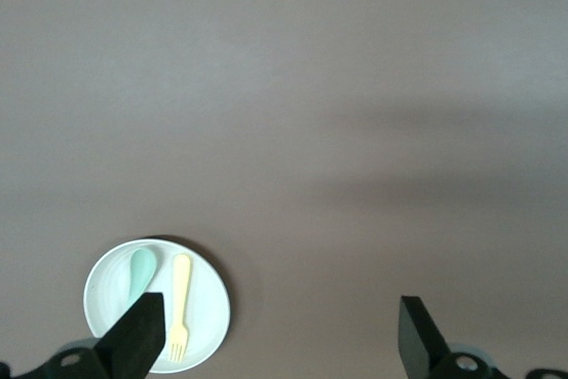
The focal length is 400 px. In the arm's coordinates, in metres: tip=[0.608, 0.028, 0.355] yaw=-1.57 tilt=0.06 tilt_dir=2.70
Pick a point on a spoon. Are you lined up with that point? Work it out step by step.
Spoon: pixel (144, 260)
Where the gripper would land: (307, 175)
Gap right in the picture: about -0.226 m
Gap up in the picture: about -0.113 m
Picture right, in the arm's axes = (cos(yaw), sin(yaw)) = (cos(-1.57), sin(-1.57)) = (0.001, -1.000)
Picture up, in the arm's axes = (-sin(yaw), cos(yaw)) = (1.000, 0.001)
Move = gap right * picture right + gap up * picture up = -0.226 * (0.001, -1.000) + (-0.113) * (1.000, 0.001) = (-0.113, 0.226) m
Target = tip + move = (0.608, 0.028) + (-0.113, 0.226) = (0.495, 0.254) m
Length of the move = sqrt((-0.113)^2 + 0.226^2) = 0.253 m
Lined up (within 0.02 m)? 0.253 >= 0.02, so no
